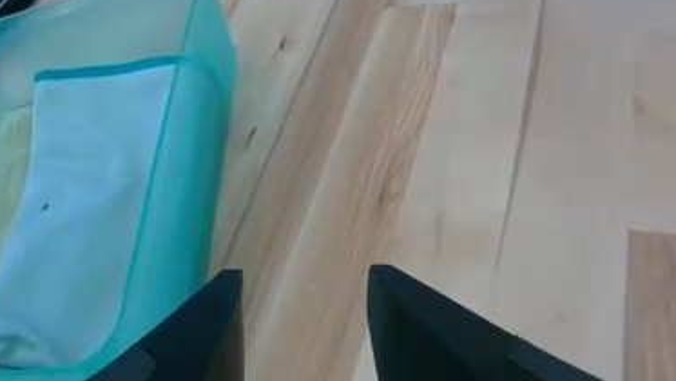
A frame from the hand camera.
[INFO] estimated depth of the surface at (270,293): 25.9 centimeters
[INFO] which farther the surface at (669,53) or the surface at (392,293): the surface at (669,53)
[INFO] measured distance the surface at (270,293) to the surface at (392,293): 17.3 centimeters
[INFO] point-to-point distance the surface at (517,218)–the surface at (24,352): 20.6 centimeters
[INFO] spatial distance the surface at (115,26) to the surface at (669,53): 28.4 centimeters
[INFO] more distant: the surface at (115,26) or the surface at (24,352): the surface at (115,26)
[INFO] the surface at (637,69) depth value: 28.4 centimeters
